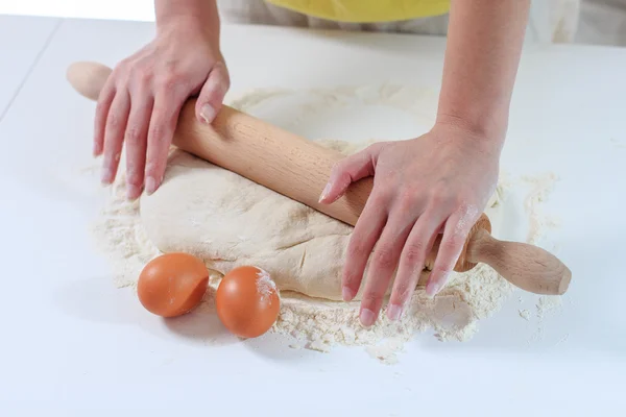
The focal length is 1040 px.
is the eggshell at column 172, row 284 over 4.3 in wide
no
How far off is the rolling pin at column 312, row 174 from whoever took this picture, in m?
around 0.805 m
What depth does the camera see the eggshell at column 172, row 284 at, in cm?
around 75.1 cm
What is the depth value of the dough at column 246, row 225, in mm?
around 804 mm
